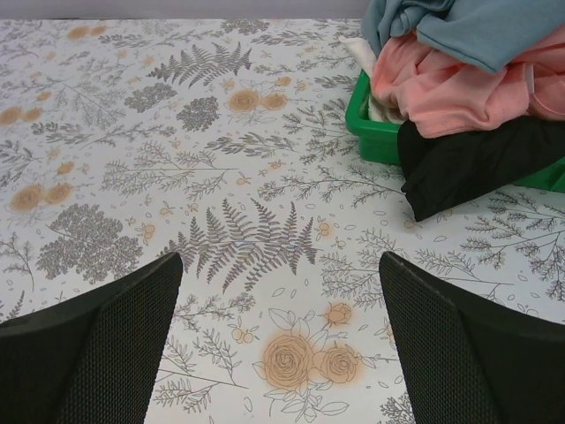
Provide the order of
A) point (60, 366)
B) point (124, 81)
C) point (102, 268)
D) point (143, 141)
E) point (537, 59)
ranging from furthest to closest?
point (124, 81) > point (143, 141) > point (102, 268) > point (537, 59) > point (60, 366)

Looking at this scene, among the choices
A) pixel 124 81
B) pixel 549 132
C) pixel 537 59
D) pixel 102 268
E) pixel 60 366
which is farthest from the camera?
pixel 124 81

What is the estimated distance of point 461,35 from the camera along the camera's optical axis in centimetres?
23.3

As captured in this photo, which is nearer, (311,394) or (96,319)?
(96,319)

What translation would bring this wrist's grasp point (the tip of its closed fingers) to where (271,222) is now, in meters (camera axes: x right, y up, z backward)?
(-0.010, 0.013, -0.195)

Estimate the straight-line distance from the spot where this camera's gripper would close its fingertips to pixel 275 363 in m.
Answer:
0.161

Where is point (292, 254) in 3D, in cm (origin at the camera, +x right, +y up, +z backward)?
(0.9, -3.6, -32.2)

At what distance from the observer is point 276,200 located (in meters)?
0.356

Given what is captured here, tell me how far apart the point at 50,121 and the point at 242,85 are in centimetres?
27.7

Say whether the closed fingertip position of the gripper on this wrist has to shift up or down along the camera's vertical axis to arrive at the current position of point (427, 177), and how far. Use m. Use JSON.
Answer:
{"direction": "up", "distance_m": 0.050}

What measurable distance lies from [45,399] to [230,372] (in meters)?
0.231

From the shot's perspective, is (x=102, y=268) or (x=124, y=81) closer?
(x=102, y=268)

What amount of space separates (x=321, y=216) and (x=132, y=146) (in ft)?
0.846

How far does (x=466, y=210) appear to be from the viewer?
0.318 m

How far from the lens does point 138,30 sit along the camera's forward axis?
572 mm

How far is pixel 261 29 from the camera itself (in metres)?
0.517

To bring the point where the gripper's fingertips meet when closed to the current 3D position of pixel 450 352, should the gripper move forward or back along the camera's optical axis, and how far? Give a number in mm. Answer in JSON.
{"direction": "back", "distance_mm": 62}

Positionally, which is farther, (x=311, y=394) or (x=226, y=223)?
(x=226, y=223)

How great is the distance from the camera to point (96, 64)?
0.539m

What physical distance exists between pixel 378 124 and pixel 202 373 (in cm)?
25.8

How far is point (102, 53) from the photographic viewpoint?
55.2 cm

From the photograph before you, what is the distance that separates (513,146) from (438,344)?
23.5cm

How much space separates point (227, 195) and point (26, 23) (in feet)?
2.013

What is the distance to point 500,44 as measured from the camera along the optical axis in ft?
0.726

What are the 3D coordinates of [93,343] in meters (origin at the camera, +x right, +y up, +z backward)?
(-0.045, -0.030, -0.081)

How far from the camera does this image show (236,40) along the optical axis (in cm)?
51.4

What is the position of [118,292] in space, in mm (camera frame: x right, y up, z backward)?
(-47, -22, -98)
